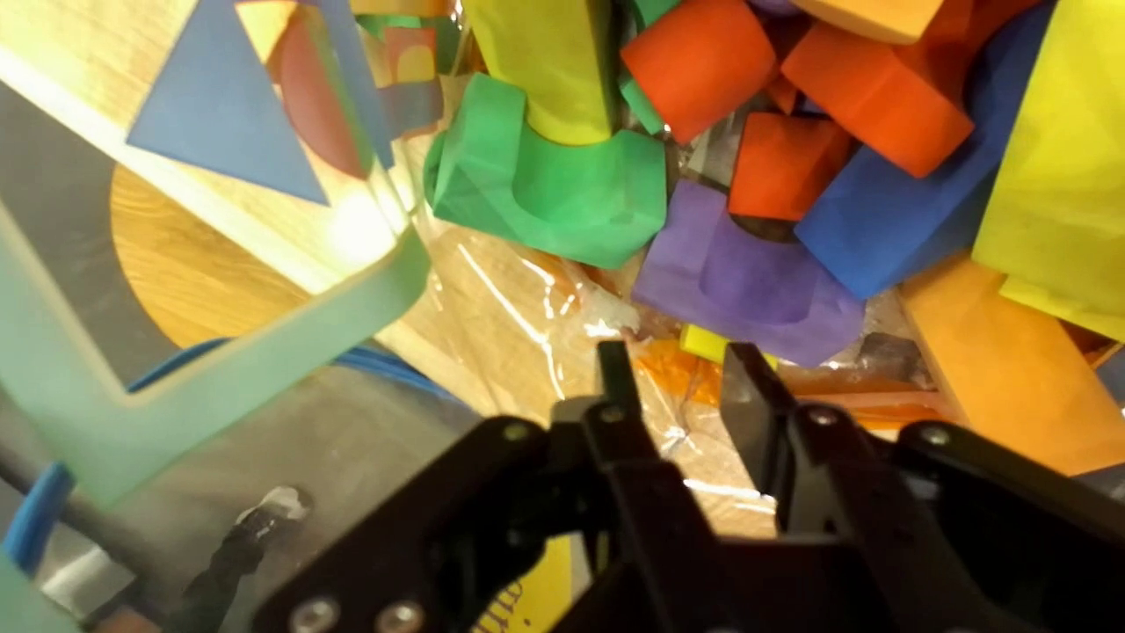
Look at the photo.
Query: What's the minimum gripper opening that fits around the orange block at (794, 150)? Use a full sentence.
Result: The orange block at (794, 150) measures 33 millimetres across.
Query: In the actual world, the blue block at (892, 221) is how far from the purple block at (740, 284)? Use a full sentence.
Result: From the blue block at (892, 221) to the purple block at (740, 284) it is 54 millimetres.
